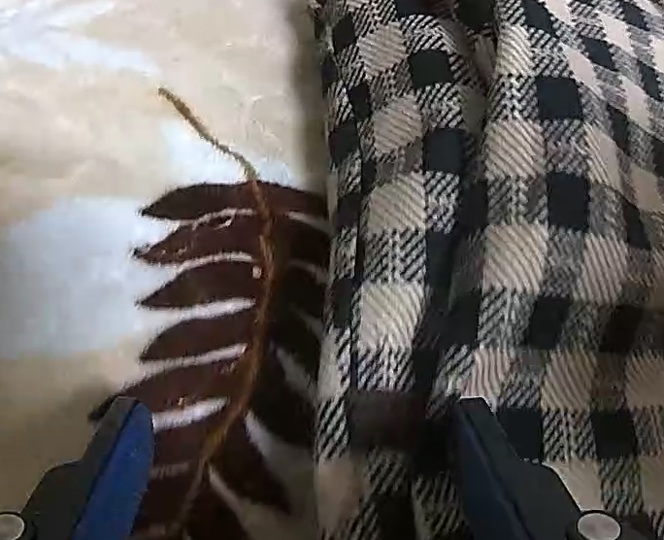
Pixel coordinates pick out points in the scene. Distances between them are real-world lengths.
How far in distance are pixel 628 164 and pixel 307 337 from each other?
98 millimetres

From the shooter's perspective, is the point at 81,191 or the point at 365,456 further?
the point at 81,191

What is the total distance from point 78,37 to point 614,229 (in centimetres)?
16.6

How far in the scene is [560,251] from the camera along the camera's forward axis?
0.128m

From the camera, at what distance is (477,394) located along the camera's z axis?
0.120 meters

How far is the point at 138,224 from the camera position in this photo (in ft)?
0.493

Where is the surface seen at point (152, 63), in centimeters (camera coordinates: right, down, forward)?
(-5.6, -6.5, 17.6)

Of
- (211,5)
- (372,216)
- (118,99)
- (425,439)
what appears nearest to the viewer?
(425,439)

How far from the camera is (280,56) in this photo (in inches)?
7.84

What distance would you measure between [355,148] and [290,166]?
1.09 inches

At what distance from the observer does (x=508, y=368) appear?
0.124 meters

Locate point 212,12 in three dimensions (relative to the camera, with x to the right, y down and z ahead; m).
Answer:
(-0.042, -0.092, 0.196)

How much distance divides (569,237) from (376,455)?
0.064 m

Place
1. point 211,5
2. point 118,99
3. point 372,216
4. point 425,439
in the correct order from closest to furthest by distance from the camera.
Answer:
point 425,439
point 372,216
point 118,99
point 211,5

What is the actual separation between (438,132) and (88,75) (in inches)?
4.12

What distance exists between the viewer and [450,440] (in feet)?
0.366

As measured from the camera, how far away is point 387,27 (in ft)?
0.554

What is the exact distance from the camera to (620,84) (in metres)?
0.158

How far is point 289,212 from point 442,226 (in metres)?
0.052

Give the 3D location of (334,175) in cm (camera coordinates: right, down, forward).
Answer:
(0.1, -2.6, 16.6)

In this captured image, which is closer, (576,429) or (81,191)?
(576,429)

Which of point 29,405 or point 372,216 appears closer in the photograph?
point 29,405

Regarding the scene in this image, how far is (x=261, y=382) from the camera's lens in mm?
148
